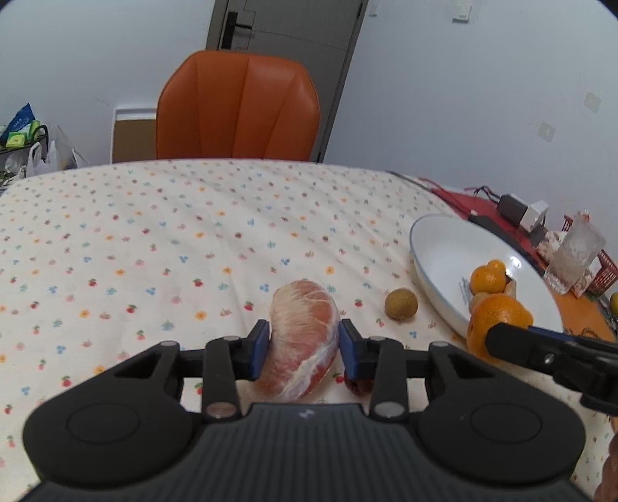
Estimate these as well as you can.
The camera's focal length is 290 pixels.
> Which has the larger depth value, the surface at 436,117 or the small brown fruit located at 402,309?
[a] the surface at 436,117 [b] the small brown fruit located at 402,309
[a] the surface at 436,117
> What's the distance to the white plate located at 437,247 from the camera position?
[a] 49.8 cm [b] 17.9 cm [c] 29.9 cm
[c] 29.9 cm
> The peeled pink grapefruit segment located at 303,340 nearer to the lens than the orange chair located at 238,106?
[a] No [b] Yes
[b] Yes
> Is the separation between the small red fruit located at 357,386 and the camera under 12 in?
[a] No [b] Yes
[b] Yes
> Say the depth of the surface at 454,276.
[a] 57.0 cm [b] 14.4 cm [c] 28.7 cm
[c] 28.7 cm
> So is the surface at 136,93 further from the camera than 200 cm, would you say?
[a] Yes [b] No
[b] No
